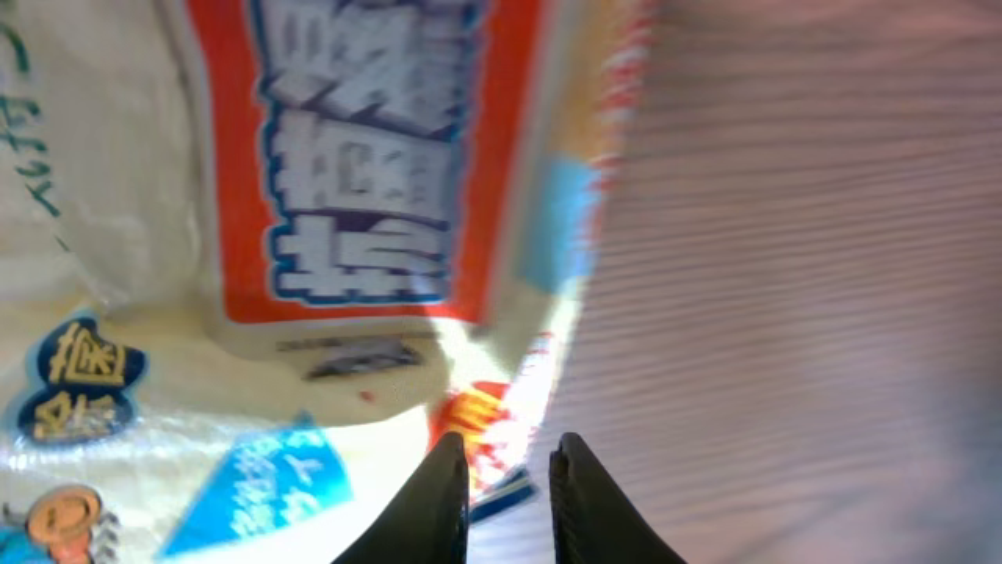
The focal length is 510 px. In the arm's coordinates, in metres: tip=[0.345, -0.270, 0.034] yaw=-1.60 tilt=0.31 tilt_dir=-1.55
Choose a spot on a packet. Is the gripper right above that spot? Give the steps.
Packet: at (313, 188)
Where the gripper would land: (450, 341)
Error right in the image ≈ -0.028 m
Error up in the image ≈ 0.041 m
Image right, in the arm's axes = (cos(yaw), sin(yaw)) = (cos(-1.60), sin(-1.60)) = (-0.029, -1.000)
Image up, in the arm's axes = (-sin(yaw), cos(yaw)) = (1.000, -0.029)
Move = error right × image right + error up × image up = -0.028 × (-0.029, -1.000) + 0.041 × (1.000, -0.029) = (0.042, 0.027) m
Target = tip + move = (0.345, -0.270) + (0.042, 0.027) = (0.387, -0.243) m
Distance to move = √(0.042² + 0.027²) = 0.050 m
Lined up (within 0.02 m)? 0.050 ≥ 0.02, so no
